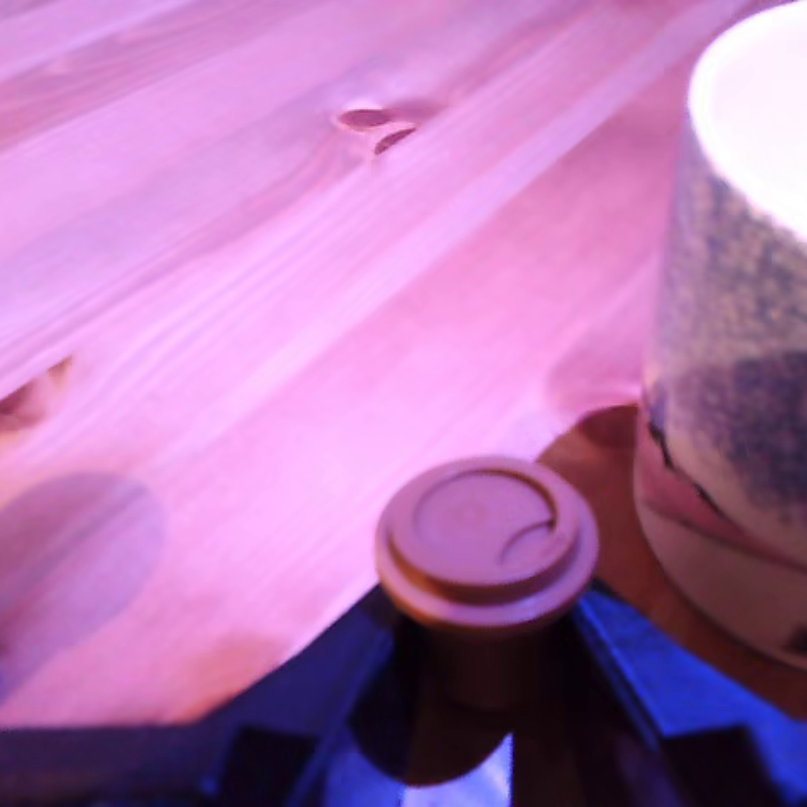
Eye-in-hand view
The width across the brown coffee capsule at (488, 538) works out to 26 millimeters.
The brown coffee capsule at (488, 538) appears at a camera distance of 95 millimeters.
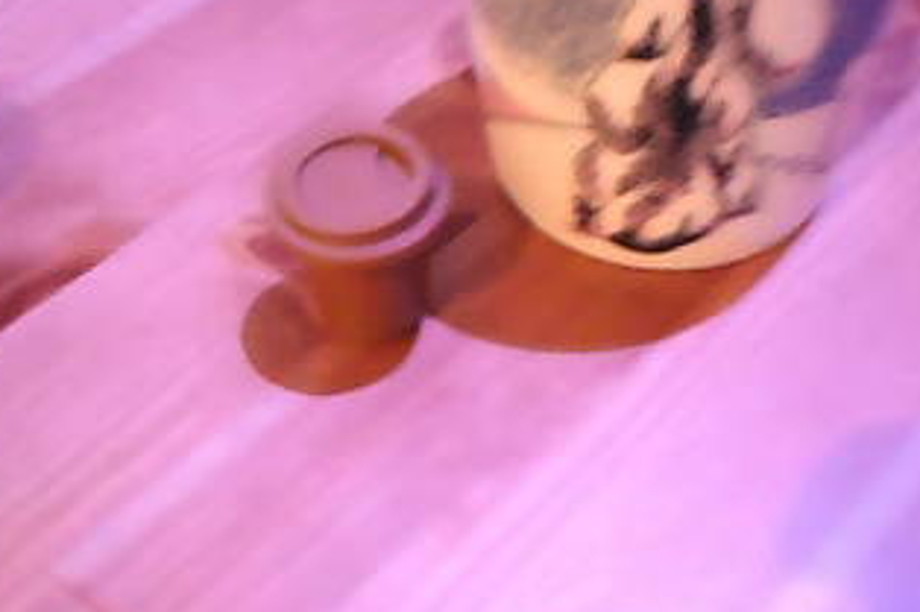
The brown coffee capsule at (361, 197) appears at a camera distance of 222 millimeters.
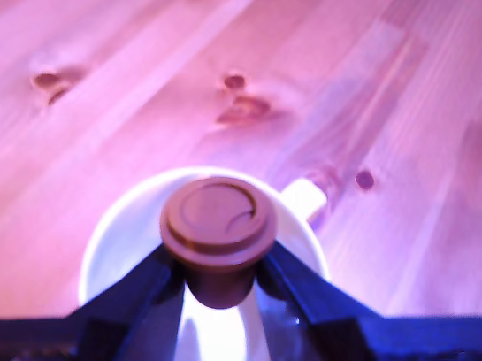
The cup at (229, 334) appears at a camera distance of 192 millimeters.
